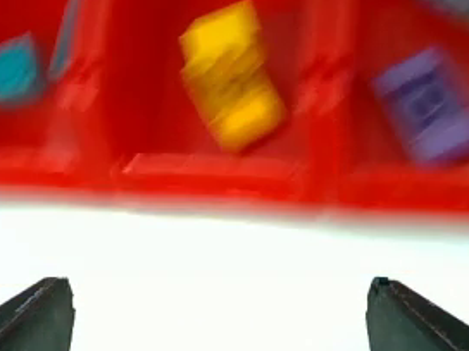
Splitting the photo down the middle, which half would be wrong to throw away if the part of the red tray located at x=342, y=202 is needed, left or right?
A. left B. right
B.

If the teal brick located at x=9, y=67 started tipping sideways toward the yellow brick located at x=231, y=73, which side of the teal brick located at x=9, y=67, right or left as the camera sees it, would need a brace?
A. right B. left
A.

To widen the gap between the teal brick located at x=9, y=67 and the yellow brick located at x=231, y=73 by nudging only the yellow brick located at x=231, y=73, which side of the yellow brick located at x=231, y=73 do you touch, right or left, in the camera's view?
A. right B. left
B.

